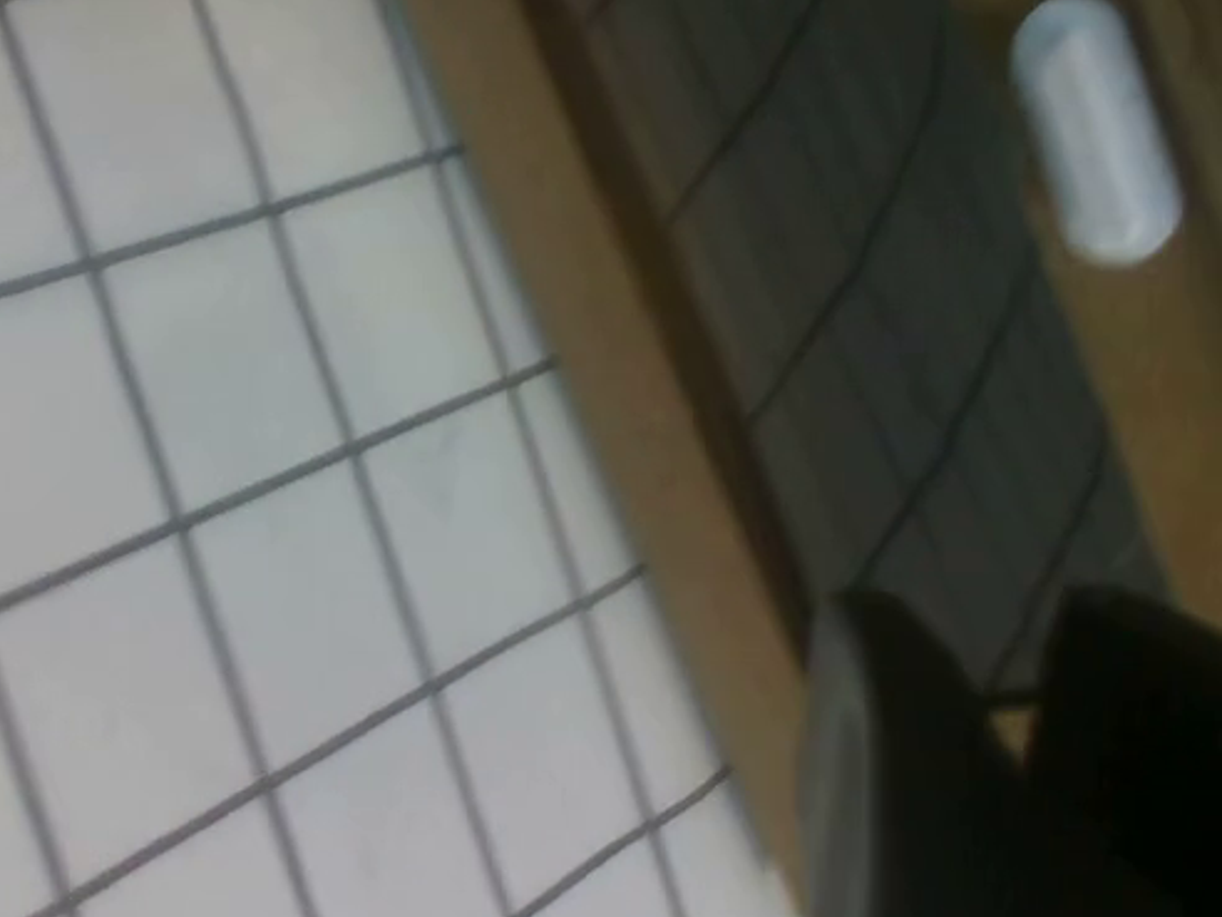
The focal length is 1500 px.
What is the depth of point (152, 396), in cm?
28.2
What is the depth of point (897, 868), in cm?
5.0
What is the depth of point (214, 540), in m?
0.28
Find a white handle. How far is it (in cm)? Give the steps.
Pixel: (1096, 130)
Edge pixels: (1036, 149), (1156, 109)
Size in the image = √((1156 - 1036)² + (149 - 109)²) = 126 px
True size ≈ 1.8 cm
Distance from the camera = focal length × true size / size in the image = 1500 × 1.8 / 126 = 21.4 cm
